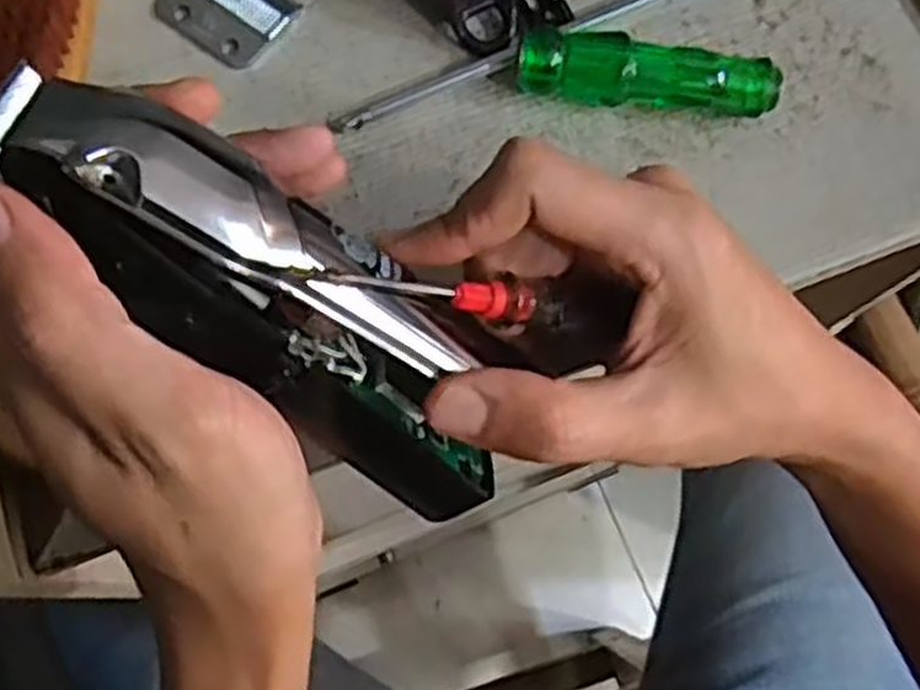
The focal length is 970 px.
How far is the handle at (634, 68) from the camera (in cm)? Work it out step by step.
Edge pixels: (515, 63), (783, 82)
Actual size ~ 9.7 cm
Size in pixels = sqrt((783 - 515)**2 + (82 - 63)**2) = 269 px
Distance from the camera = focal length * actual size / size in pixels = 970 * 9.7 / 269 = 35.0 cm
